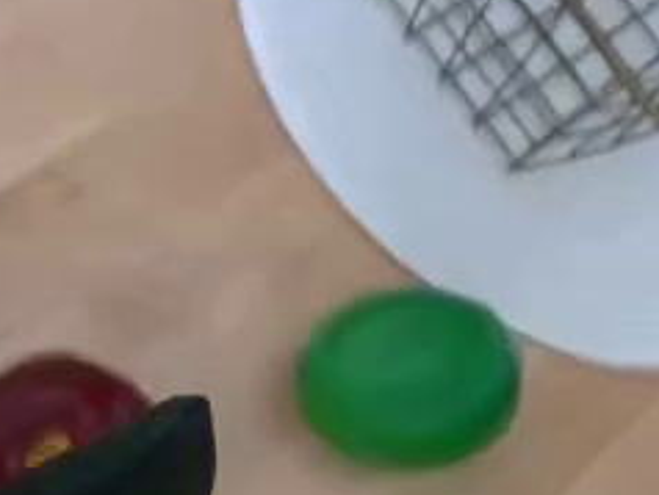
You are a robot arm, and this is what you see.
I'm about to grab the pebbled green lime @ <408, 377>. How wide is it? 7.9 centimeters
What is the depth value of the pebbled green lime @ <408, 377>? 30.8 centimeters
